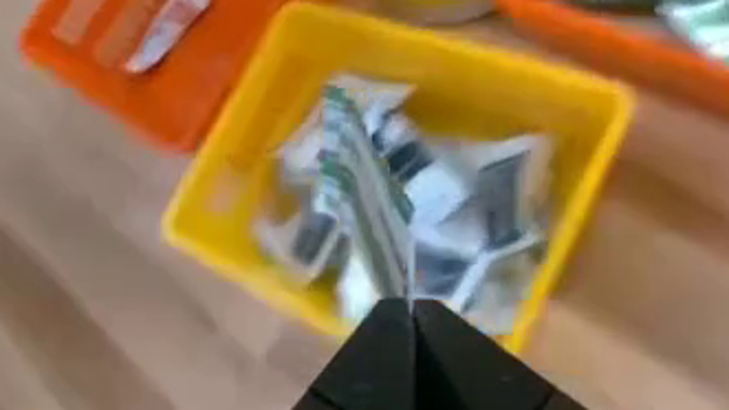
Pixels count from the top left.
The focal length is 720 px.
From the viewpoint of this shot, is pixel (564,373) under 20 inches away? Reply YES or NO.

YES

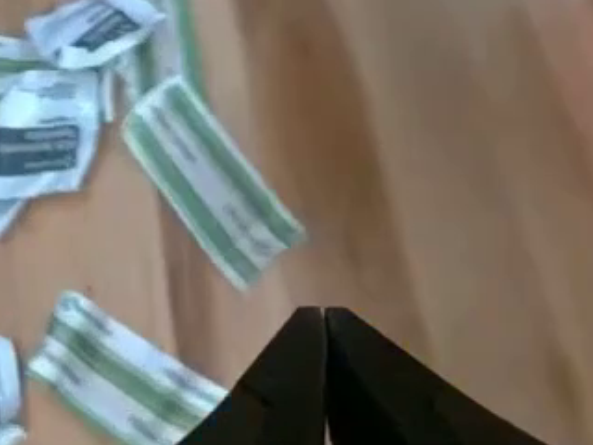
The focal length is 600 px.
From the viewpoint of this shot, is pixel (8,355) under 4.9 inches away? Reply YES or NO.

NO

